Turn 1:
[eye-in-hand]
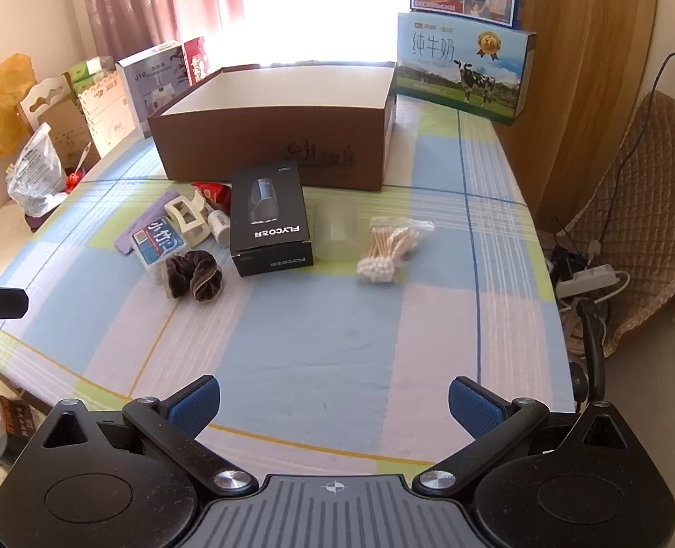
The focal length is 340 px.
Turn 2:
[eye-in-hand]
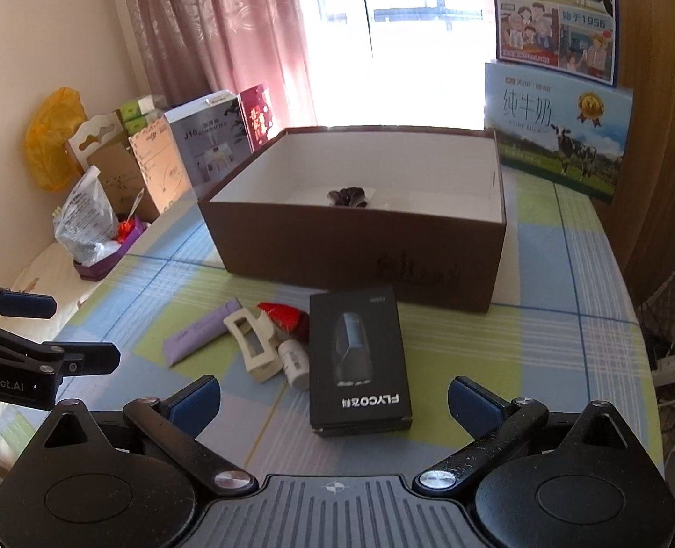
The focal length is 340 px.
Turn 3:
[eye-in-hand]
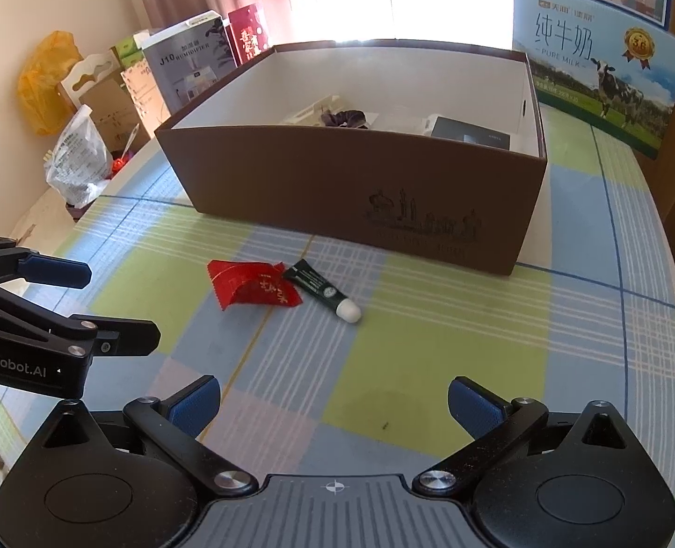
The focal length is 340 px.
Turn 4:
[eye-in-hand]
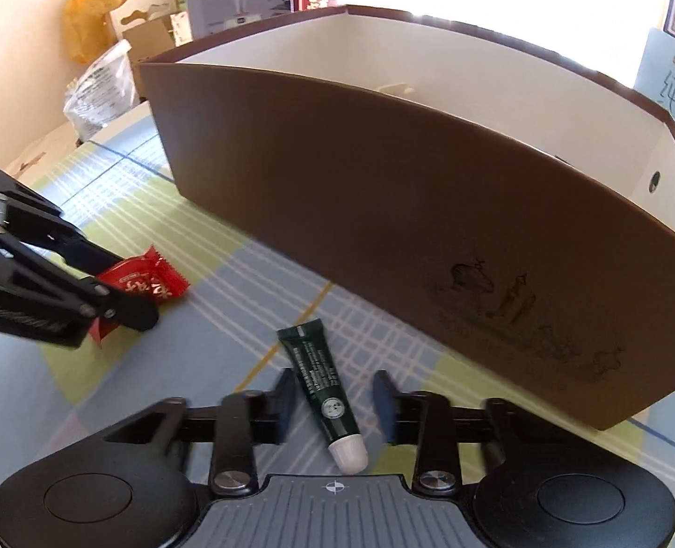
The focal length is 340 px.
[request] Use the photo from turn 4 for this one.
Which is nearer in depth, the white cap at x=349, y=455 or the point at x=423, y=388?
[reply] the white cap at x=349, y=455
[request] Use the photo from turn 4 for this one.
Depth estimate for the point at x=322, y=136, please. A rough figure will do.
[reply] ~13 cm
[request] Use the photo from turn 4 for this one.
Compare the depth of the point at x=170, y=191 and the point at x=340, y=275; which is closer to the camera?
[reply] the point at x=340, y=275
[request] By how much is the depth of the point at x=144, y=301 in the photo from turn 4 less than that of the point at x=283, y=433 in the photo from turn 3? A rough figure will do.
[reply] 5 cm
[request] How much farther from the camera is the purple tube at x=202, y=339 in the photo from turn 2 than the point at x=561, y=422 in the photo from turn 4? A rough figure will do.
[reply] 23 cm
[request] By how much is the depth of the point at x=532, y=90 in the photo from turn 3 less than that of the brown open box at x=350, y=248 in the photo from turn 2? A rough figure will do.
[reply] 11 cm
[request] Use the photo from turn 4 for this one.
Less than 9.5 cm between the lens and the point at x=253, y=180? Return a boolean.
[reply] false
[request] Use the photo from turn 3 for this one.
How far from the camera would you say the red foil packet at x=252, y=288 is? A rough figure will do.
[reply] ~27 cm
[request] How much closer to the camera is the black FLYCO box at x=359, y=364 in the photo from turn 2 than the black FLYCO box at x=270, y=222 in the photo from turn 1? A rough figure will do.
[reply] 7 cm
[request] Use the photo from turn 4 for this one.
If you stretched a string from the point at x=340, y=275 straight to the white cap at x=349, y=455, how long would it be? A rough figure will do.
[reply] ~10 cm
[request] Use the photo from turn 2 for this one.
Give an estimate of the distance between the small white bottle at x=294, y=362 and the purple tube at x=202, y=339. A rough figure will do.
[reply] ~13 cm
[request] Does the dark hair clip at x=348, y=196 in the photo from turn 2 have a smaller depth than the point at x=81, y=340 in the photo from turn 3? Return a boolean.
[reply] false
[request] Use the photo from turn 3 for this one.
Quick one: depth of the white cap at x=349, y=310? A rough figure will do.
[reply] ~26 cm
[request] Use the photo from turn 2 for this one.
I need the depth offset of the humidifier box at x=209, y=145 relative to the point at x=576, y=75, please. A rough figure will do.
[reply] ~17 cm
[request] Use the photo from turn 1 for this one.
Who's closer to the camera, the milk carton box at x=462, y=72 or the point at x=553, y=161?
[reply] the milk carton box at x=462, y=72
